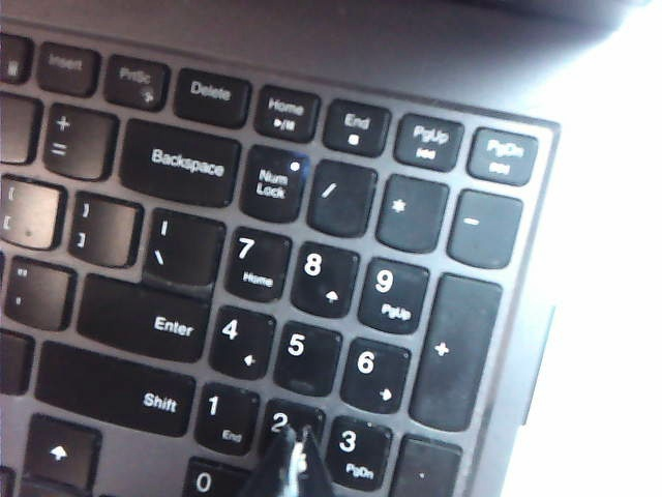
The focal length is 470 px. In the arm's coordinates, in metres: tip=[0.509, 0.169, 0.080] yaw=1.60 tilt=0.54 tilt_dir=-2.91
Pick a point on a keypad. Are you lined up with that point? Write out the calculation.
Keypad: at (310, 311)
Going straight down, the gripper lands at: (304, 408)
Gap right in the picture ≈ 0.002 m
Gap up in the picture ≈ 0.023 m
Picture right, in the arm's axes = (cos(yaw), sin(yaw)) = (cos(1.60), sin(1.60)) = (-0.029, 1.000)
Picture up, in the arm's axes = (-sin(yaw), cos(yaw)) = (-1.000, -0.029)
Move = gap right × picture right + gap up × picture up = 0.002 × (-0.029, 1.000) + 0.023 × (-1.000, -0.029) = (-0.023, 0.001) m
Goal = tip + move = (0.509, 0.169) + (-0.023, 0.001) = (0.486, 0.170) m
Distance to move = √((-0.023)² + 0.001²) = 0.023 m
Lined up (within 0.02 m)? 0.023 ≥ 0.02, so no
